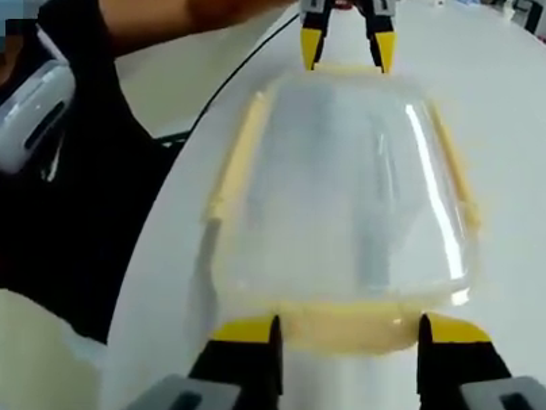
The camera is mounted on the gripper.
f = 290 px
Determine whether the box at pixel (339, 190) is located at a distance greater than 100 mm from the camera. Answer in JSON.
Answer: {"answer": true}
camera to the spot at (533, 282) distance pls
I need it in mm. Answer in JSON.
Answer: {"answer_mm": 181}
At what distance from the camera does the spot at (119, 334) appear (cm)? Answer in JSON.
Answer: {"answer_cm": 21.0}
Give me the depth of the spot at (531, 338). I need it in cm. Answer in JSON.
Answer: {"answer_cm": 15.0}
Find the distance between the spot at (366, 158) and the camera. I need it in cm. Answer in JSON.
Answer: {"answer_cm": 24.3}
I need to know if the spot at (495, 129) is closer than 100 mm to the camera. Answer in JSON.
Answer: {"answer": false}
